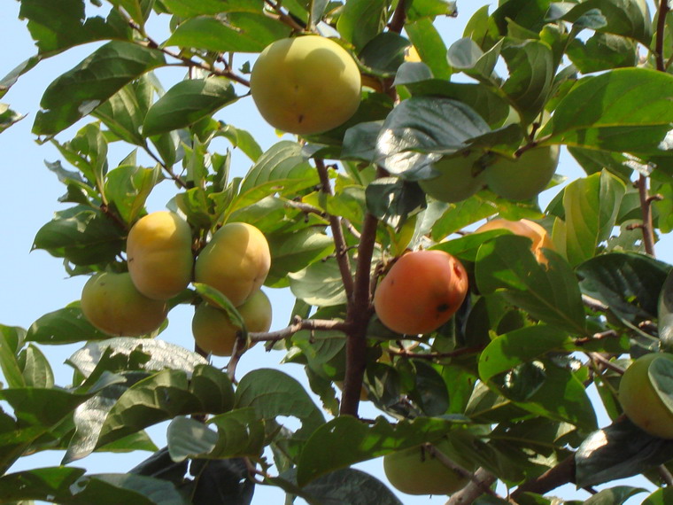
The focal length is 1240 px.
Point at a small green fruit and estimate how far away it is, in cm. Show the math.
Location: (422, 471)
Opposite edges: (383, 464), (468, 480)
Size in the image = sqrt((468 - 383)^2 + (480 - 464)^2) = 86 px
True size: about 6.8 cm
Distance = focal length * true size / size in the image = 1240 * 6.8 / 86 = 98.0 cm
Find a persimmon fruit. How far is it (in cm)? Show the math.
Location: (305, 84)
Opposite edges: (250, 80), (359, 89)
Size in the image = sqrt((359 - 250)^2 + (89 - 80)^2) = 109 px
True size: about 7.0 cm
Distance = focal length * true size / size in the image = 1240 * 7.0 / 109 = 79.6 cm
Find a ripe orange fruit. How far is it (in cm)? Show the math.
Location: (421, 291)
Opposite edges: (380, 319), (461, 264)
Size in the image = sqrt((461 - 380)^2 + (319 - 264)^2) = 98 px
True size: about 6.7 cm
Distance = focal length * true size / size in the image = 1240 * 6.7 / 98 = 84.8 cm
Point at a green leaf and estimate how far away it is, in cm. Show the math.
Location: (362, 442)
Opposite edges: (300, 458), (463, 419)
Size in the image = sqrt((463 - 300)^2 + (458 - 419)^2) = 168 px
True size: about 10.3 cm
Distance = focal length * true size / size in the image = 1240 * 10.3 / 168 = 76.0 cm
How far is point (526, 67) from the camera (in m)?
0.763
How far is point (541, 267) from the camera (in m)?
0.812
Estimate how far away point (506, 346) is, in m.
0.825
